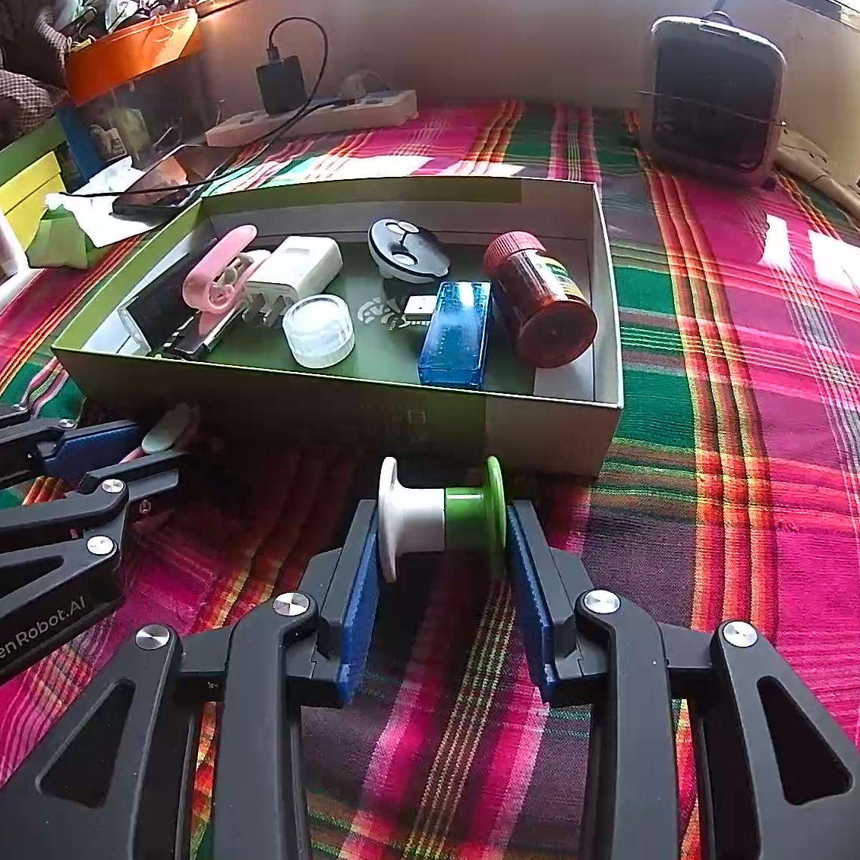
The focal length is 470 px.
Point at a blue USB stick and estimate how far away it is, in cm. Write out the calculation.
Pixel: (452, 352)
Endpoints: (427, 330), (486, 337)
Apparent size = sqrt((486 - 427)^2 + (337 - 330)^2) = 59 px
True size ≈ 2.2 cm
Depth = focal length * true size / apparent size = 470 * 2.2 / 59 = 17.5 cm
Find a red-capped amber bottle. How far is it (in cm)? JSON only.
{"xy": [554, 325], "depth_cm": 15.9}
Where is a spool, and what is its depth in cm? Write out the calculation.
Pixel: (419, 520)
Endpoints: (378, 520), (506, 517)
Apparent size = sqrt((506 - 378)^2 + (520 - 517)^2) = 128 px
True size ≈ 3.1 cm
Depth = focal length * true size / apparent size = 470 * 3.1 / 128 = 11.4 cm
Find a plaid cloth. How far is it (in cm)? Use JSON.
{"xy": [798, 476], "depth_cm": 13.3}
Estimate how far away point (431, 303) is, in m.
0.19
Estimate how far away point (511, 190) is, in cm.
22.2
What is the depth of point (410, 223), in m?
0.23
